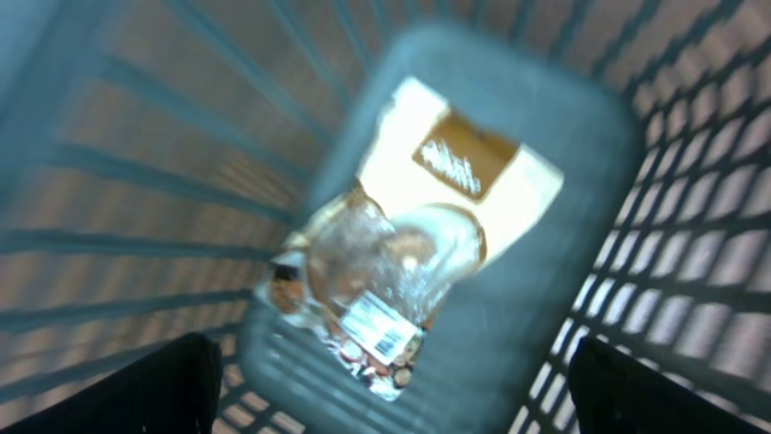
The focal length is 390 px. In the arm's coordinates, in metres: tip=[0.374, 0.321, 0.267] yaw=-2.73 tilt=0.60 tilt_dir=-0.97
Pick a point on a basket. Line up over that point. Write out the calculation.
Basket: pixel (190, 107)
Going straight down, the gripper lands at: (419, 296)
Gap right in the picture ≈ -0.108 m
Gap up in the picture ≈ 0.100 m
Picture right, in the arm's axes = (cos(yaw), sin(yaw)) = (cos(-2.73), sin(-2.73)) = (-0.916, -0.400)
Picture up, in the arm's axes = (-sin(yaw), cos(yaw)) = (0.400, -0.916)
Move = gap right · picture right + gap up · picture up = -0.108 · (-0.916, -0.400) + 0.100 · (0.400, -0.916) = (0.139, -0.048) m
New position = tip + move = (0.374, 0.321) + (0.139, -0.048) = (0.513, 0.273) m
Length of the move = √(0.139² + (-0.048)²) = 0.147 m
Lined up to begin with (within 0.02 m)? 0.147 ≥ 0.02, so no
